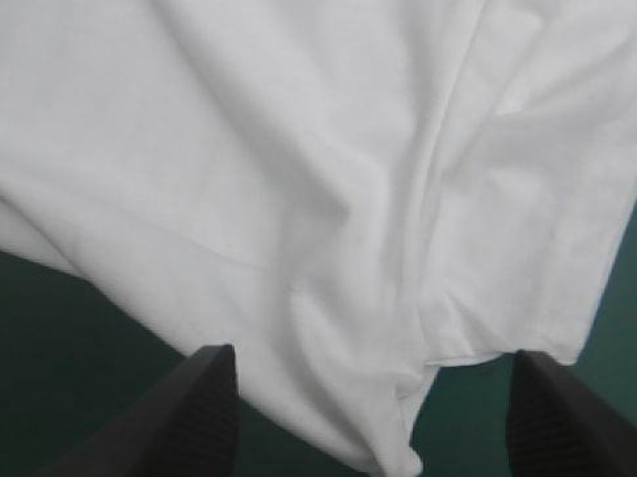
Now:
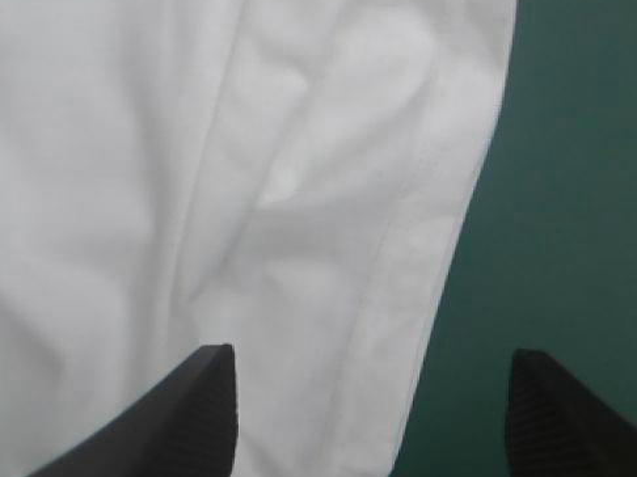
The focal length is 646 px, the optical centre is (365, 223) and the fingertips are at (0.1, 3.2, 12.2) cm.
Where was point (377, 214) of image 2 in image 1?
[583, 137]
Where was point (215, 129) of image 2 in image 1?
[471, 53]
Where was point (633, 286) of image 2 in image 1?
out of view
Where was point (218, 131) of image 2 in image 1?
[473, 55]
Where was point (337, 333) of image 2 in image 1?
[541, 233]
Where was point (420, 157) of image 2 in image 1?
[623, 93]
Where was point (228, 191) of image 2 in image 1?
[476, 100]
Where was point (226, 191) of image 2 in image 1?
[474, 100]
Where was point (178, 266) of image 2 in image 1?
[435, 151]
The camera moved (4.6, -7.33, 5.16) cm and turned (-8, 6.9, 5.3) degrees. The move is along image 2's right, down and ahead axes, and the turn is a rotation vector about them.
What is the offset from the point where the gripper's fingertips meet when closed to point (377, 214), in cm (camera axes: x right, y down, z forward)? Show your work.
Match in image 1: (583, 137)
Lens distortion: small
With the camera's turn undone = (583, 137) rotated by (8, -6.9, -5.3) degrees = (492, 31)
Shift in y = 31 − 214 = -183 px
Pixels from centre = 31 − 223 = -192 px
Depth = (focal length × move down − pixels from centre × move ahead) / shift = (646 × (-7.33) − (-192) × 5.16) / (-183) = (-4735.18 − (-990.72)) / (-183) = -3744.46 / (-183) = 20.5 cm
Right of the camera = (x − centre x) × depth / focal length = (377 − 365) × 20.5 / 646 = 0.4 cm
Down from the camera = (y − centre y) × depth / focal length = (214 − 223) × 20.5 / 646 = -0.3 cm
From the fingertips = (right, down, depth) − fingertips = (0.4, -0.3, 20.5) − (0.1, 3.2, 12.2) = (0.3, -3.5, 8.3) cm
Would closing now pinch that exact spot? no
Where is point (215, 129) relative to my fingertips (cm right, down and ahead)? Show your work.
Match in image 1: (471, 53)
Lens distortion: small
With the camera's turn undone = (471, 53) rotated by (8, -6.9, -5.3) degrees = (375, -51)
Shift in y = -51 − 129 = -180 px
Pixels from centre = -51 − 223 = -274 px
Depth = (focal length × move down − pixels from centre × move ahead) / shift = (646 × (-7.33) − (-274) × 5.16) / (-180) = (-4735.18 − (-1413.84)) / (-180) = -3321.34 / (-180) = 18.5 cm
Right of the camera = (x − centre x) × depth / focal length = (215 − 365) × 18.5 / 646 = -4.3 cm
Down from the camera = (y − centre y) × depth / focal length = (129 − 223) × 18.5 / 646 = -2.7 cm
From the fingertips = (right, down, depth) − fingertips = (-4.3, -2.7, 18.5) − (0.1, 3.2, 12.2) = (-4.4, -5.9, 6.3) cm
Would closing now pinch that exact spot? no
